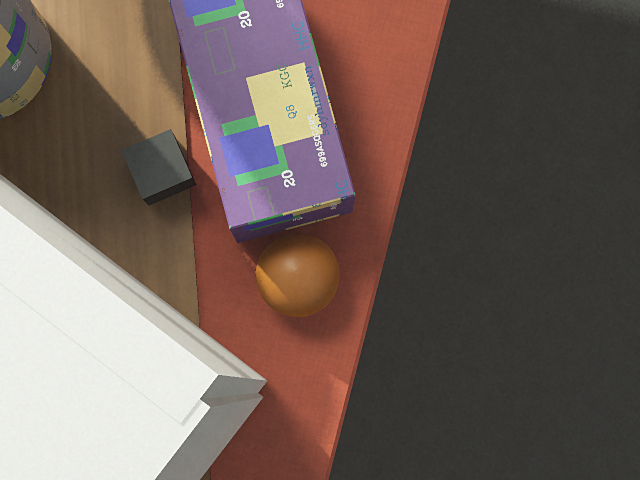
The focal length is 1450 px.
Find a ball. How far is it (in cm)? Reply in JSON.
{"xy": [297, 275], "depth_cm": 71.8}
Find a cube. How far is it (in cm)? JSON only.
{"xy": [158, 167], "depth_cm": 73.6}
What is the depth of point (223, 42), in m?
0.70
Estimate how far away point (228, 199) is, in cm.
69.5
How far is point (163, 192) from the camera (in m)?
0.74
